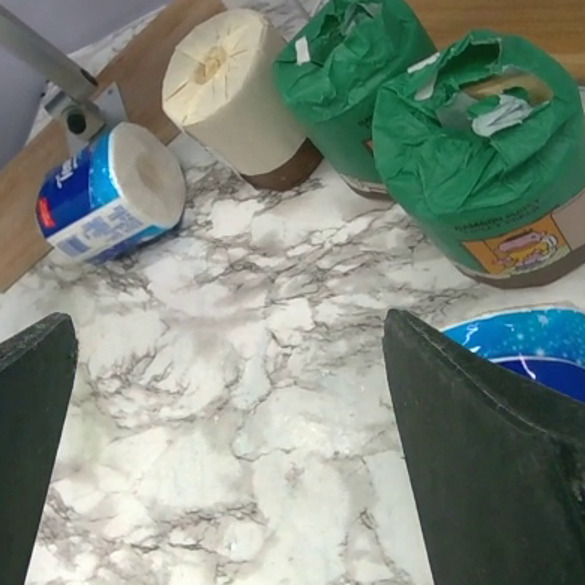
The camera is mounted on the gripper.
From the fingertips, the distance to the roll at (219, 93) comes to 333mm.
